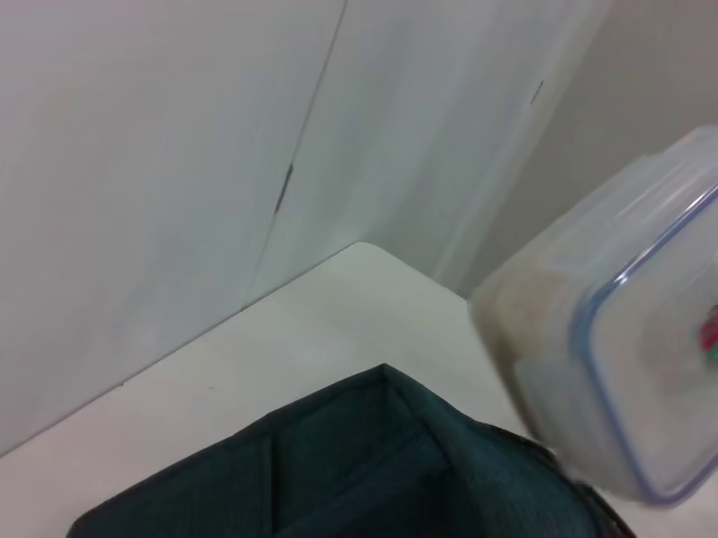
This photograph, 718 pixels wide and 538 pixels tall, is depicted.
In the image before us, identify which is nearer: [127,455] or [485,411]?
[127,455]

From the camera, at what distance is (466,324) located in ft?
2.389

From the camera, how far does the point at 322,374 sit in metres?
0.584

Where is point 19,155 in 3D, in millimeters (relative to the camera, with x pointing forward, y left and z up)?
(298, 143, 51)

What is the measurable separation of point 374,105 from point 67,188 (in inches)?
12.89

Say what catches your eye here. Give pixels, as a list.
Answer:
- bag [369, 471]
- lunch box [606, 369]

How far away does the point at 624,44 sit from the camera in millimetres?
1449

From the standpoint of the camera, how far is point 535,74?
3.648ft

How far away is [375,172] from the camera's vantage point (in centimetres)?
70.6

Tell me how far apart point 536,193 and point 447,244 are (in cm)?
45.1

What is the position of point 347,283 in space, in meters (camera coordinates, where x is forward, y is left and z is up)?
(0.713, 0.005, -0.011)

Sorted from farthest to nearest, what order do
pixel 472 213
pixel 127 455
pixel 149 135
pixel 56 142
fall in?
pixel 472 213, pixel 127 455, pixel 149 135, pixel 56 142

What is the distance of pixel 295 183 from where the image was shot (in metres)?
0.554

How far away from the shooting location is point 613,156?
1.542m

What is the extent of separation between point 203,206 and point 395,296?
0.317m

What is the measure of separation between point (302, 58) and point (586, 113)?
1.237 meters

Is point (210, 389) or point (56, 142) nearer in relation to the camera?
point (56, 142)

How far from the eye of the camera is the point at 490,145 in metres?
1.126
